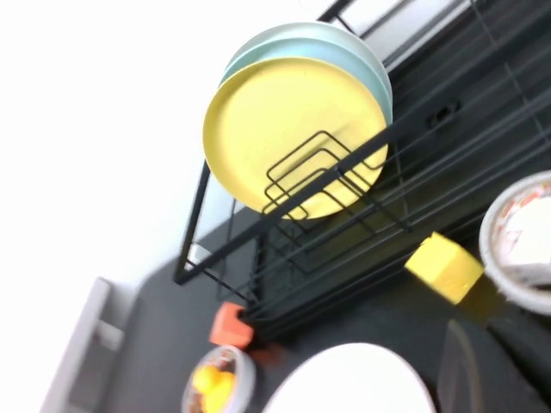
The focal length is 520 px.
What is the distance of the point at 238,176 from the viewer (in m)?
0.593

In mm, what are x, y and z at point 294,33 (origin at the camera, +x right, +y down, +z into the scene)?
(20, -182, 516)

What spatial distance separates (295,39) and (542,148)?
24.2 centimetres

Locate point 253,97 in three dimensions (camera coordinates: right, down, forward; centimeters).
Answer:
(-2.1, -12.3, 53.5)

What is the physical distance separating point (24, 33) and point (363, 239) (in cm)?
48.4

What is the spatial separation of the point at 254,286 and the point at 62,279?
53.7cm

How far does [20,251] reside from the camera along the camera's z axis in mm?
953

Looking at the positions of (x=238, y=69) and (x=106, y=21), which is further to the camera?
(x=106, y=21)

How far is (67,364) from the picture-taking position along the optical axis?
894 mm

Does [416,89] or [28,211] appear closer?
[416,89]

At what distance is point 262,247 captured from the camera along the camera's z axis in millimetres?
684

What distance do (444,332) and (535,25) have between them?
9.18 inches

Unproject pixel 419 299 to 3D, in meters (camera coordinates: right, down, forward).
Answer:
(0.127, 0.072, 0.456)

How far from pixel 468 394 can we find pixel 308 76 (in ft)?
1.484

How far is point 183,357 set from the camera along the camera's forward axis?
686 millimetres

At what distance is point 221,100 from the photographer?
0.533 meters

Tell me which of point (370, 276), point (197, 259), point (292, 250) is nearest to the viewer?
point (370, 276)

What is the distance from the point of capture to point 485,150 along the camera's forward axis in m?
0.487

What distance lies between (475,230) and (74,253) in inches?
28.71

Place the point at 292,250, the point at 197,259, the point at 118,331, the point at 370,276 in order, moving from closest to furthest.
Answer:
the point at 370,276
the point at 292,250
the point at 197,259
the point at 118,331

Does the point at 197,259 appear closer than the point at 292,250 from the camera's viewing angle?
No

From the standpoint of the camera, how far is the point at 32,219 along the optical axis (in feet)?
2.924

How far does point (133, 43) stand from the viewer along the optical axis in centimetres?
65.3
